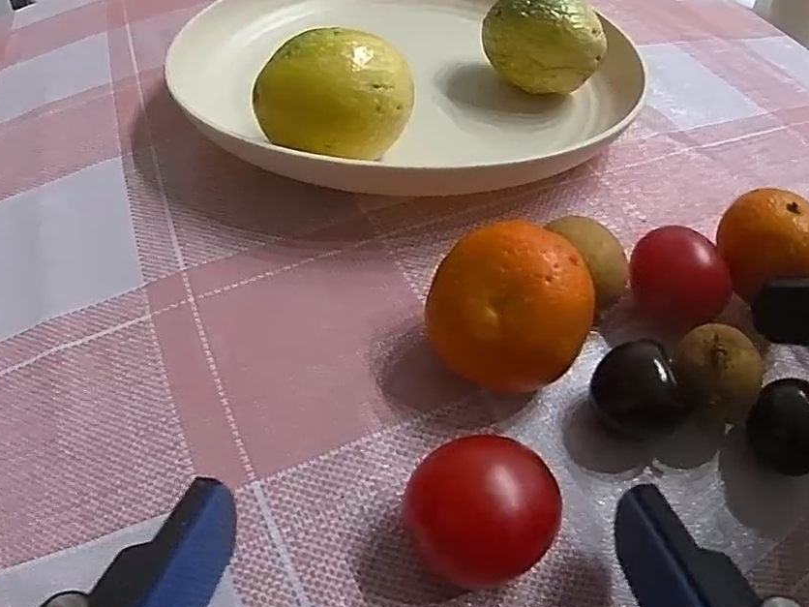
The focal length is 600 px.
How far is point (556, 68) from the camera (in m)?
0.211
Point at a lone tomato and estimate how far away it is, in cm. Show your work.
Position in the image: (484, 511)
Edges: (417, 552), (547, 465)
Size in pixels = √((547 - 417)² + (552 - 465)²) = 156 px
Physical size ≈ 3.0 cm
Depth = focal length · physical size / size in pixels = 600 · 3.0 / 156 = 11.5 cm
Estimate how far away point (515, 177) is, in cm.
17.6
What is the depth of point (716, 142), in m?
0.236
